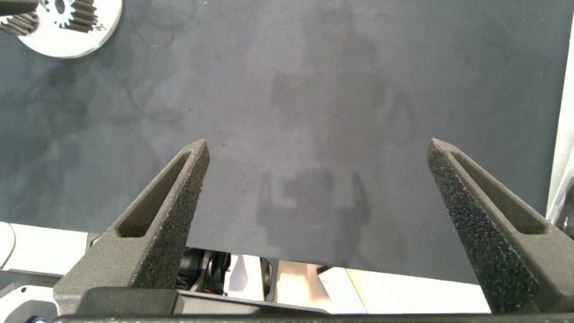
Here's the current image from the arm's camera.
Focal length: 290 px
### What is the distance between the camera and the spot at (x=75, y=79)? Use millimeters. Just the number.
349

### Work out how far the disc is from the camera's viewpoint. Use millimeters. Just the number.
343

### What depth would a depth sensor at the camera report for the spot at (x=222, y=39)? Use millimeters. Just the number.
341

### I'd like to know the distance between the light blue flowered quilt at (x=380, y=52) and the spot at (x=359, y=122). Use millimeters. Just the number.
Not visible

